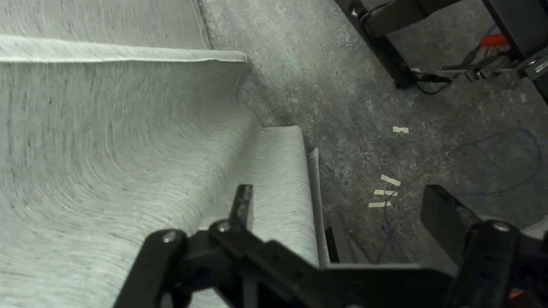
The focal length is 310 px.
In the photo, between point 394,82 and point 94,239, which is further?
point 394,82

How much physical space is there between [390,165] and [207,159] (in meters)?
1.162

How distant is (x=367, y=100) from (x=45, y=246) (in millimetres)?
1385

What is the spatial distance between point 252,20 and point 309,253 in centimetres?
121.5

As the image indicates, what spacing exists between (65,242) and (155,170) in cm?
21.5

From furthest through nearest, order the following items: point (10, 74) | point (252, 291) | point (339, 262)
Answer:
point (339, 262)
point (10, 74)
point (252, 291)

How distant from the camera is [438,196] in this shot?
0.142m

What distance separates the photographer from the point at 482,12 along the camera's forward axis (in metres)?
1.321

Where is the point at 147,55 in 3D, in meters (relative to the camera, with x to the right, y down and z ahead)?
(-0.194, -0.151, 0.478)

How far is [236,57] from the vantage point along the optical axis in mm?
1127

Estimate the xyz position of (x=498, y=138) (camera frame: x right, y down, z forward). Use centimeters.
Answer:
(103.3, -7.4, 145.4)

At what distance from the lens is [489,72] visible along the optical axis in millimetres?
454

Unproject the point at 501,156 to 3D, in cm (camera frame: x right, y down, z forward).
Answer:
(105.8, 1.0, 147.2)

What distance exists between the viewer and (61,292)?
24.1cm

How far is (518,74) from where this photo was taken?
399 millimetres

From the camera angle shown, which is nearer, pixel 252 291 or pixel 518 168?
pixel 252 291

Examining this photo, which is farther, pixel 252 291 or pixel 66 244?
pixel 66 244

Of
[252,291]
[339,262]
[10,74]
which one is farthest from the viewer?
[339,262]

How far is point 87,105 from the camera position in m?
0.378

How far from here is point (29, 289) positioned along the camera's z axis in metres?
0.237

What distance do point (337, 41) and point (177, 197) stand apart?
3.958 feet

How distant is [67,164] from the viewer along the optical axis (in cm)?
36.5

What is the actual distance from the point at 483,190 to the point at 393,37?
854 millimetres
